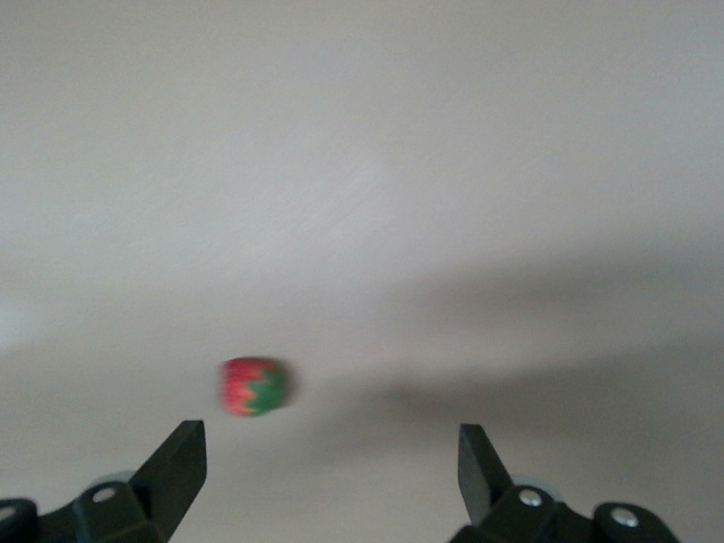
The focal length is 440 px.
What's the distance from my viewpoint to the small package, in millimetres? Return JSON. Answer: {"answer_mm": null}
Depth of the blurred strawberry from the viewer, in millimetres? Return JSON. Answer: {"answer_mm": 258}
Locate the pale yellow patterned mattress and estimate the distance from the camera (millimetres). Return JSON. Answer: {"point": null, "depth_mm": null}
